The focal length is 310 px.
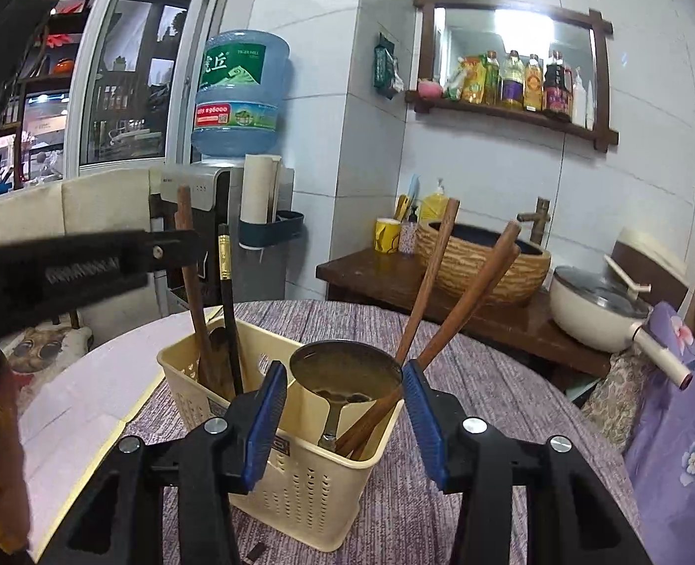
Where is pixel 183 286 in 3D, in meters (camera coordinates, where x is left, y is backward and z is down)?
(0.554, -0.926, 0.012)

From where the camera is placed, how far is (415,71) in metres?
0.935

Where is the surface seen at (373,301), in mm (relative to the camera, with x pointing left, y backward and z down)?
(-66, -768, 48)

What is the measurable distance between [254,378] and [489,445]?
0.624 ft

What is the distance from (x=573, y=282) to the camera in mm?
533

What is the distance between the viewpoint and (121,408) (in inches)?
10.46

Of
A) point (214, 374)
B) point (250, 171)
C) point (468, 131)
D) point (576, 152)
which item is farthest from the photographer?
point (468, 131)

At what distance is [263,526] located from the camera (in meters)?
0.188

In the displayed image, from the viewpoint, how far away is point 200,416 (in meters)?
0.156

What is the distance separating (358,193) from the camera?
0.905 metres

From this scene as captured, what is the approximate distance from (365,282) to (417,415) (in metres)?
0.666

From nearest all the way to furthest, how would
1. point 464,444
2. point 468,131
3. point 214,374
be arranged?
1. point 464,444
2. point 214,374
3. point 468,131

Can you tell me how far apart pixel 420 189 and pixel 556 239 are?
0.529 metres

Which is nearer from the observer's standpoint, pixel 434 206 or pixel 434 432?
pixel 434 432

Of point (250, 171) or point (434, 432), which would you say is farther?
point (250, 171)

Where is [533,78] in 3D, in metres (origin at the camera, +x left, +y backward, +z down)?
(-0.587, -0.669, -0.649)

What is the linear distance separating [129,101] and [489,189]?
1254mm

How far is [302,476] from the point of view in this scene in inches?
5.29

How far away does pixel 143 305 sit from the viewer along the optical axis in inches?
34.18

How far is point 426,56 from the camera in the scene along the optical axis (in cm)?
88.3

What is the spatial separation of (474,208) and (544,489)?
1063 millimetres

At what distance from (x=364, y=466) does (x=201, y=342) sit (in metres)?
0.135

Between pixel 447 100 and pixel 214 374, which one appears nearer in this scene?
pixel 214 374
